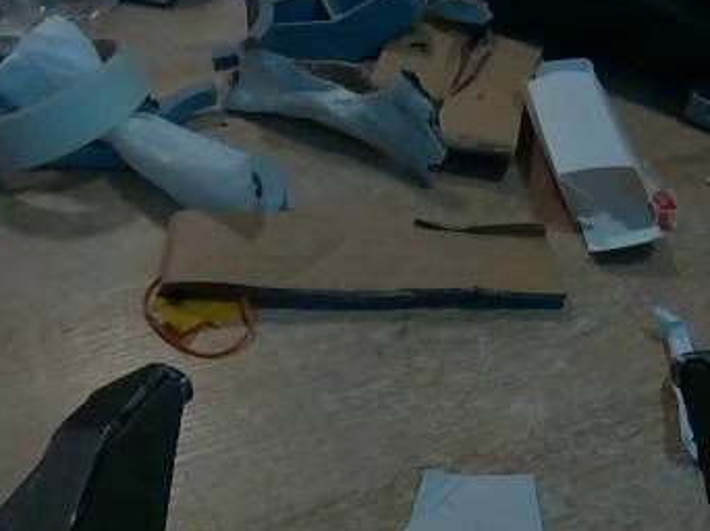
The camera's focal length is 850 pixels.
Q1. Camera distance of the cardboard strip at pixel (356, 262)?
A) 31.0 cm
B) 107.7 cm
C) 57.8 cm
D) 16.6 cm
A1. A)

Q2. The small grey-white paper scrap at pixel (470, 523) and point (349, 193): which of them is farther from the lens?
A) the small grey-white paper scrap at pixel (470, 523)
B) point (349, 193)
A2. B)

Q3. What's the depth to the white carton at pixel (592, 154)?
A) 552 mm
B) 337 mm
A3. B)

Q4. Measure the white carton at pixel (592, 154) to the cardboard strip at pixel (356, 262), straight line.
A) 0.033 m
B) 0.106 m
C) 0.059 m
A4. B)

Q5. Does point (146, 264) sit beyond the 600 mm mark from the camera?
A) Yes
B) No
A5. B)

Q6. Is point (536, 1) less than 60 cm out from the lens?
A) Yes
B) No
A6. A)

